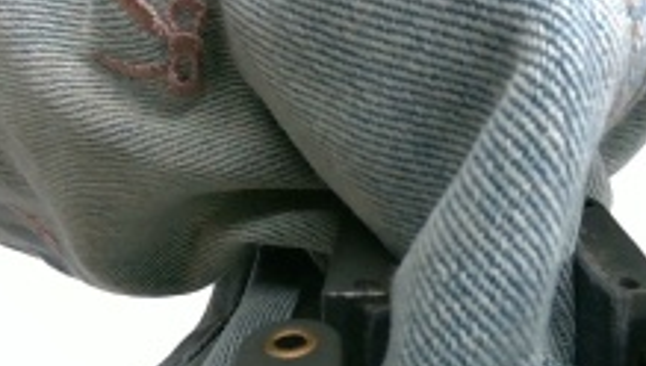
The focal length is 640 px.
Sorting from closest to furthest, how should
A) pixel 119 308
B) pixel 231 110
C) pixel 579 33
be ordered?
pixel 579 33, pixel 231 110, pixel 119 308

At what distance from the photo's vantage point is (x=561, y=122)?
0.063m

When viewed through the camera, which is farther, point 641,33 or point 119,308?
point 119,308

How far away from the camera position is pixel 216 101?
8.8 cm

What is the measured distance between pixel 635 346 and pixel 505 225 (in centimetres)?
2.5

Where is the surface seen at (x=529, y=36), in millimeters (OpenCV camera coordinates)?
(21, -15, 64)

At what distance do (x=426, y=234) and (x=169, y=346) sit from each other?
0.260m

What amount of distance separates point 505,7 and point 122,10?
4.9cm

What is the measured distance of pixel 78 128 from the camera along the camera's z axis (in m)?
0.090

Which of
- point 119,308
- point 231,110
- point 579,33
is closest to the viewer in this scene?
point 579,33

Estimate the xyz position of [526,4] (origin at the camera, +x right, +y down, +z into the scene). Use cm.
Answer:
(2.1, -1.8, 6.4)

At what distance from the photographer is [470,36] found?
6.7cm

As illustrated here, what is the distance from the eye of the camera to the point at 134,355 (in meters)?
0.298

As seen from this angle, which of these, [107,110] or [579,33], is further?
[107,110]

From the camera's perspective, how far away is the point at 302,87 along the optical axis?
0.251ft

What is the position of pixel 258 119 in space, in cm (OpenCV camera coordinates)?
(-0.8, -0.8, 8.8)

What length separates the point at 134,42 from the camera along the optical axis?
0.286 feet

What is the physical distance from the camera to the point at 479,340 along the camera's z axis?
0.063 m

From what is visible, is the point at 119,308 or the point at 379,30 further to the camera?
the point at 119,308

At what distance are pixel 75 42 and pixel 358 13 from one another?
0.040m

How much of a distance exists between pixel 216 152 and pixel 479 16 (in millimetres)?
40

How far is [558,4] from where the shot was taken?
0.208 ft
